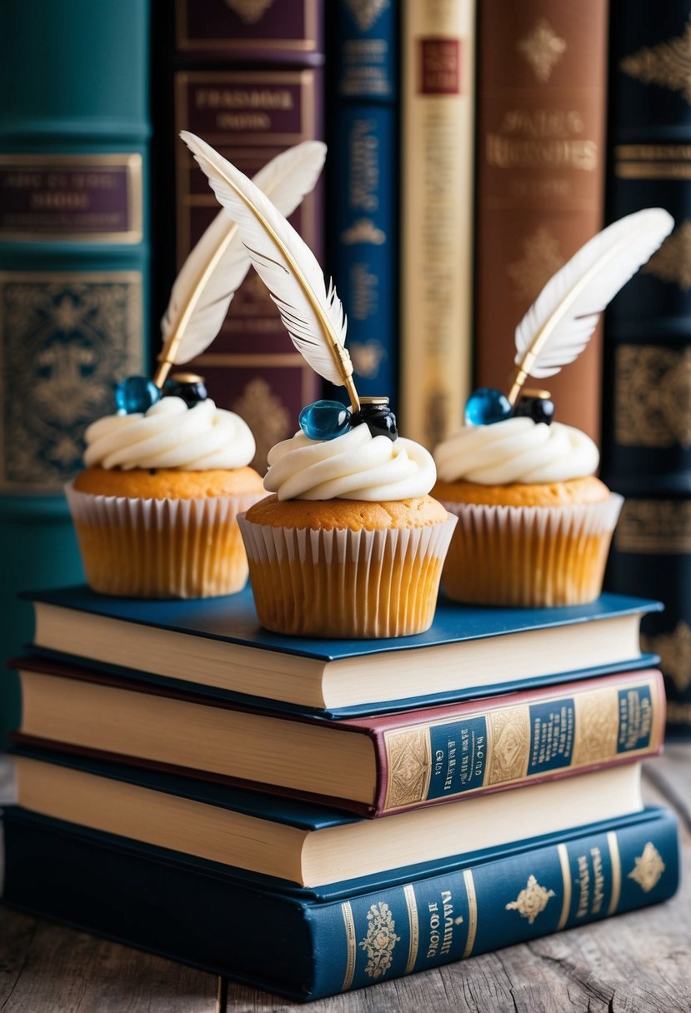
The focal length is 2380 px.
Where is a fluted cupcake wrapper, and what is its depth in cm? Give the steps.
Position in the image: (346, 577)
Edges: (250, 577), (438, 577)
Span in pixels = 438 - 250 = 188 px
Physical span ~ 6.0 cm
Depth = focal length * physical span / span in pixels = 2380 * 6.0 / 188 = 76.0 cm
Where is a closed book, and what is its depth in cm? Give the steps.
Position in the image: (348, 744)
Edges: (18, 733), (657, 744)
Span in pixels = sqrt((657 - 18)**2 + (744 - 733)**2) = 639 px
Physical span ~ 20.6 cm
Depth = focal length * physical span / span in pixels = 2380 * 20.6 / 639 = 76.7 cm
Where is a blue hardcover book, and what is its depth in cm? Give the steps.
Position in the image: (341, 662)
Edges: (37, 642), (649, 657)
Span in pixels = sqrt((649 - 37)**2 + (657 - 642)**2) = 612 px
Physical span ~ 20.0 cm
Depth = focal length * physical span / span in pixels = 2380 * 20.0 / 612 = 77.8 cm
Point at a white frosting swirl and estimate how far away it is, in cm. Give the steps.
Position in the image: (172, 437)
Edges: (86, 440), (252, 436)
Span in pixels = sqrt((252 - 86)**2 + (440 - 436)**2) = 166 px
Physical span ~ 5.8 cm
Depth = focal length * physical span / span in pixels = 2380 * 5.8 / 166 = 83.2 cm
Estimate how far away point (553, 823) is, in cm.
80.0
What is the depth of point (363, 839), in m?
0.740
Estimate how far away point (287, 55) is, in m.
0.986
